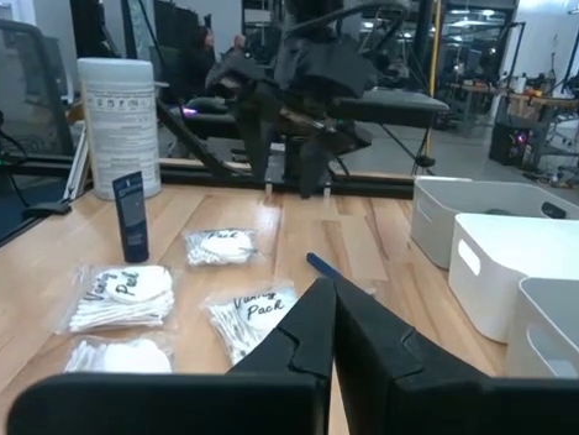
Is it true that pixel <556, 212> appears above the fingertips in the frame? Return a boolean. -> true
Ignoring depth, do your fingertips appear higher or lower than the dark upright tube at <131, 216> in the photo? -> lower
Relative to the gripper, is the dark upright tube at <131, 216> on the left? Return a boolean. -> true
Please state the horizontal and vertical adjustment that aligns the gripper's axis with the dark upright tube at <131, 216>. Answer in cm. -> 19.9 centimeters left; 9.1 centimeters down
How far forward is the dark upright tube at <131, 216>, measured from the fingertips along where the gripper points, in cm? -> 32.1 centimeters
